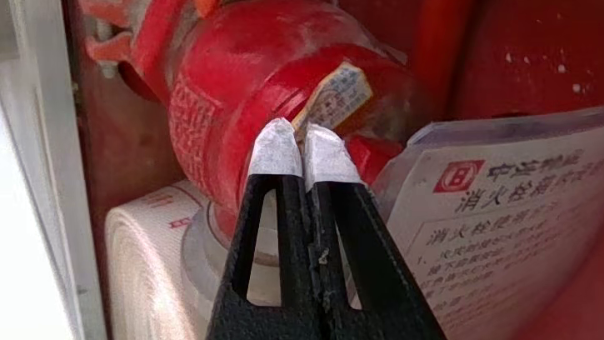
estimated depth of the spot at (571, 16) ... 20 cm
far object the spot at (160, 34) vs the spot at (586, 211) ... the spot at (160, 34)
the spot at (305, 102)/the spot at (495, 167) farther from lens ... the spot at (305, 102)
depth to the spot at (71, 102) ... 35 cm
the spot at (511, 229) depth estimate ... 17 cm
